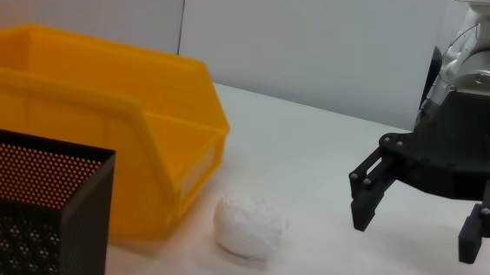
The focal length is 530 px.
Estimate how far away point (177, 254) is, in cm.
41.2
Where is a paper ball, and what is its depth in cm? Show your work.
Position in the image: (248, 224)
Edges: (214, 217), (282, 238)
Apparent size = √((282 − 214)² + (238 − 217)²) = 71 px
Physical size ≈ 5.7 cm
Depth = focal length × physical size ÷ apparent size = 530 × 5.7 ÷ 71 = 42.5 cm
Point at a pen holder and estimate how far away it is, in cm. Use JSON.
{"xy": [43, 224], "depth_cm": 25.0}
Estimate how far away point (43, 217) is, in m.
0.249
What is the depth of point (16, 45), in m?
0.507
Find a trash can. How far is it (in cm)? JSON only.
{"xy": [113, 129], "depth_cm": 38.5}
